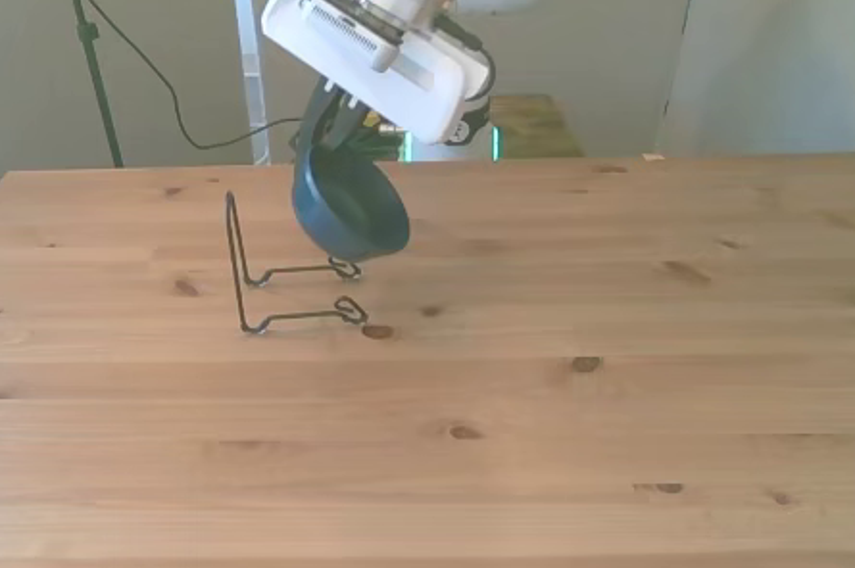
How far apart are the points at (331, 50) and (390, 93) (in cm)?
6.6
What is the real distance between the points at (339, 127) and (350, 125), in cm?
1.3
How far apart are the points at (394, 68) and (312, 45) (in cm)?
8.0
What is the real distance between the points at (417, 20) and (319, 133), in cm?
13.7
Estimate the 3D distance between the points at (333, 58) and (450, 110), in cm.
11.4
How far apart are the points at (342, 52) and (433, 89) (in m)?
0.087
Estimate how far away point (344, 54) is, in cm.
64.8
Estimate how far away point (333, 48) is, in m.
0.651
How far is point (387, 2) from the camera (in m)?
0.599
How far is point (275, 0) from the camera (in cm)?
66.3
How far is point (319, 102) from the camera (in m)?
0.674
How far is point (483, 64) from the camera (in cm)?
61.4
